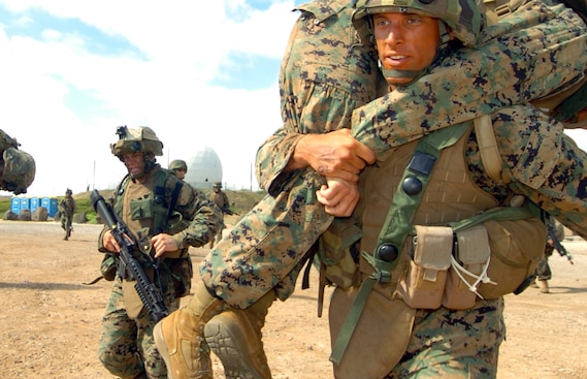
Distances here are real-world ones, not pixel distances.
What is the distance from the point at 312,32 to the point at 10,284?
10.4m

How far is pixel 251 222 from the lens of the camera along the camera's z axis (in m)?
2.35

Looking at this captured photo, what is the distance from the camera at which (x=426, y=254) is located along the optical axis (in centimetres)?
217

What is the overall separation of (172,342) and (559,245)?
204cm

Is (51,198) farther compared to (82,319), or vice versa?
(51,198)

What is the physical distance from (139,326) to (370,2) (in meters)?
3.28

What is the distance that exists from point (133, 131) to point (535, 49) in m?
3.61

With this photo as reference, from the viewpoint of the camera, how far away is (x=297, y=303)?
34.4 feet

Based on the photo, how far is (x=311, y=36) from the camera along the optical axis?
2.40m

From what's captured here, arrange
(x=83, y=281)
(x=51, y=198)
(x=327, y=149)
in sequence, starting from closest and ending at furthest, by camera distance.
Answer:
1. (x=327, y=149)
2. (x=83, y=281)
3. (x=51, y=198)

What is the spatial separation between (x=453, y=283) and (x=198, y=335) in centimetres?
101

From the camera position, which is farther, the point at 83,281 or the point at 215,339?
the point at 83,281

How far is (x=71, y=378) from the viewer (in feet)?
19.1

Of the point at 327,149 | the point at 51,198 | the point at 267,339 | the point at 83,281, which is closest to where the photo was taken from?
the point at 327,149

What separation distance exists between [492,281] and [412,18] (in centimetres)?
100

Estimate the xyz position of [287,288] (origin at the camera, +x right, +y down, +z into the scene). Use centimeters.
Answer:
(-3, 42, 246)

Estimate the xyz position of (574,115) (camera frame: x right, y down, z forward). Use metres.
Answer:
(1.14, -0.30, 2.62)

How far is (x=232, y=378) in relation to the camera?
7.38ft

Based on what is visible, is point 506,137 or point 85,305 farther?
point 85,305

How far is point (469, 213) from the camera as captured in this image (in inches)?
92.9

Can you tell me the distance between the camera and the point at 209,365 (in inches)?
95.9

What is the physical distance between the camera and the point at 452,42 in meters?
2.35

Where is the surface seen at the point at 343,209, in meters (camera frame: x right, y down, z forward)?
(0.18, 0.08, 2.23)
